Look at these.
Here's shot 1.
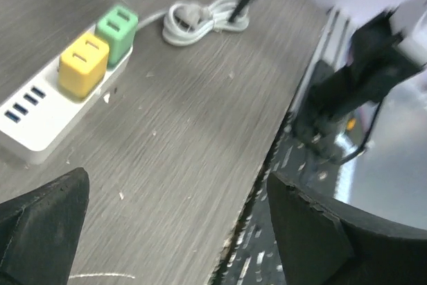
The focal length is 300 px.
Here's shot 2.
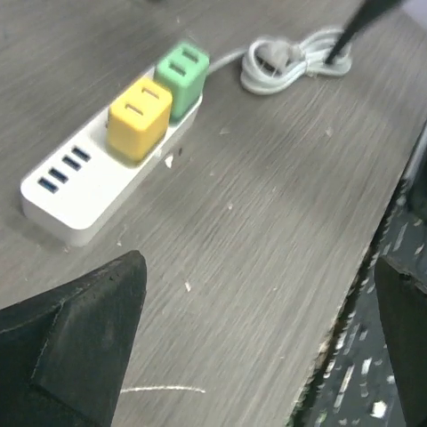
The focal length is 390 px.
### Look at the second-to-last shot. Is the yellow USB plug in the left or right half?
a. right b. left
b. left

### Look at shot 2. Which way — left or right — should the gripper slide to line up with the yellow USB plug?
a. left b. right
a. left

